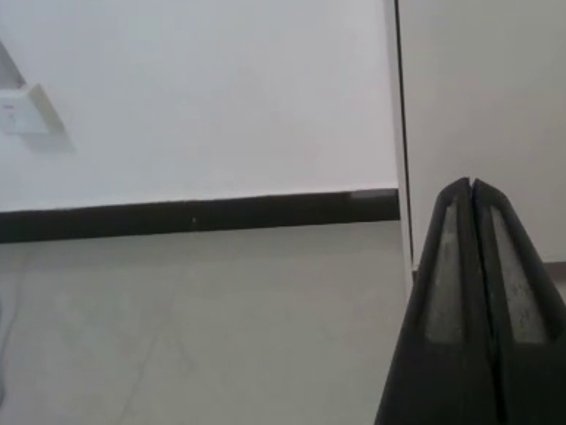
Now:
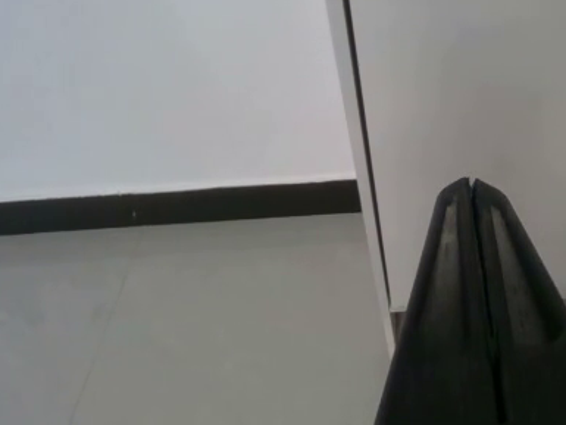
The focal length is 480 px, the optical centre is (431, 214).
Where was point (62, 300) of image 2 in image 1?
[132, 289]
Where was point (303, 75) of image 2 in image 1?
[343, 98]
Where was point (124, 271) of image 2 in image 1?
[184, 266]
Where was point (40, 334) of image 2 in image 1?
[114, 315]
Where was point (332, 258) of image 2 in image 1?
[360, 252]
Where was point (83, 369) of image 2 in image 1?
[151, 341]
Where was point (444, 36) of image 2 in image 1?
[459, 28]
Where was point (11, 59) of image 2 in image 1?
[125, 87]
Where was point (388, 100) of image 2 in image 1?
[423, 73]
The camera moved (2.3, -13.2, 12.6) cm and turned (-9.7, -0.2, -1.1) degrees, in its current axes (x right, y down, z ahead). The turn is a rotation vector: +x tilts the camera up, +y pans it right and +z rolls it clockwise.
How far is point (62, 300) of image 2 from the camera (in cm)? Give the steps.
In image 1: (132, 289)
Lens distortion: too large to triangulate
Depth by eye ≈ 62.3 cm
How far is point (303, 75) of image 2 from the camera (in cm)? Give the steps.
In image 1: (343, 98)
Lens distortion: small
Without the rotation = (343, 98) rotated by (9.7, 0.2, 1.1) degrees = (343, 6)
Disparity in y = 6 - 75 = -69 px
Pixels from centre = 6 - 214 = -208 px
Depth = (focal length * move down - pixels from centre * move ahead) / disparity = (480 * (-13.2) - (-208) * 12.6) / (-69) = (-6336 - (-2620.8)) / (-69) = -3715.2 / (-69) = 53.8 cm
